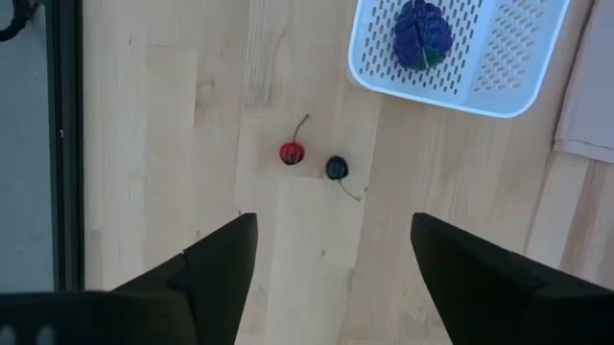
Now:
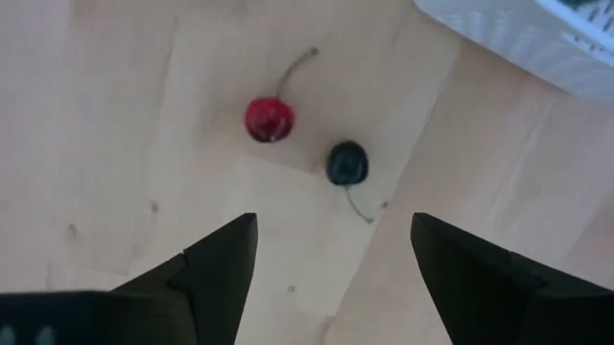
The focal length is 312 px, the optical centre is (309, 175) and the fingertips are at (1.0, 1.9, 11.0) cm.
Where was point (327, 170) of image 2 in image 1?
[326, 173]
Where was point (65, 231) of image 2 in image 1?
[193, 234]
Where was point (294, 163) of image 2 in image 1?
[308, 174]
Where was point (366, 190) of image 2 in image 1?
[350, 180]
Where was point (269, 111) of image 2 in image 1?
[290, 148]
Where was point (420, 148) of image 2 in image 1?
[376, 153]
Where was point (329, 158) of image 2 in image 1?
[326, 167]
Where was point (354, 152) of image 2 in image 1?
[338, 161]
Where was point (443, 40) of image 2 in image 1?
[372, 97]
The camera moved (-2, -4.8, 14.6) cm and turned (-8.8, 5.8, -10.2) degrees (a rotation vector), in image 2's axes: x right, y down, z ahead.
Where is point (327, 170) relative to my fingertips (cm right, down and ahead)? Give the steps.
Match in image 1: (326, 173)
Lens distortion: small
Without the rotation = (326, 173) rotated by (8.8, -5.8, 10.2) degrees = (299, 125)
Shift in y = 125 − 170 = -45 px
Pixels from centre = 125 − 175 = -50 px
Depth = (focal length × move down − pixels from centre × move ahead) ÷ shift = (312 × (-4.8) − (-50) × 14.6) ÷ (-45) = (-1497.6 − (-730)) ÷ (-45) = -767.6 ÷ (-45) = 17.1 cm
Right of the camera = (x − centre x) × depth ÷ focal length = (327 − 309) × 17.1 ÷ 312 = 1.0 cm
Down from the camera = (y − centre y) × depth ÷ focal length = (170 − 175) × 17.1 ÷ 312 = -0.3 cm
From the fingertips = (right, down, depth) − fingertips = (1.0, -0.3, 17.1) − (1.0, 1.9, 11.0) = (0.0, -2.2, 6.1) cm
Between the fingers? no
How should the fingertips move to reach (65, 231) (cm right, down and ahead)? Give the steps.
Match in image 1: (193, 234)
Lens distortion: small
Without the rotation = (193, 234) rotated by (8.8, -5.8, 10.2) degrees = (153, 162)
Shift in x = 153 − 65 = 88 px
Pixels from centre = 153 − 309 = -156 px
Depth = (focal length × move right − pixels from centre × move ahead) ÷ shift = (312 × (-2) − (-156) × 14.6) ÷ 88 = (-624 − (-2277.6)) ÷ 88 = 1653.6 ÷ 88 = 18.8 cm
Right of the camera ≈ -14.9 cm
Down from the camera ≈ 3.5 cm
From the fingertips = (right, down, depth) − fingertips = (-14.9, 3.5, 18.8) − (1.0, 1.9, 11.0) = (-15.9, 1.6, 7.8) cm
Between the fingers? no
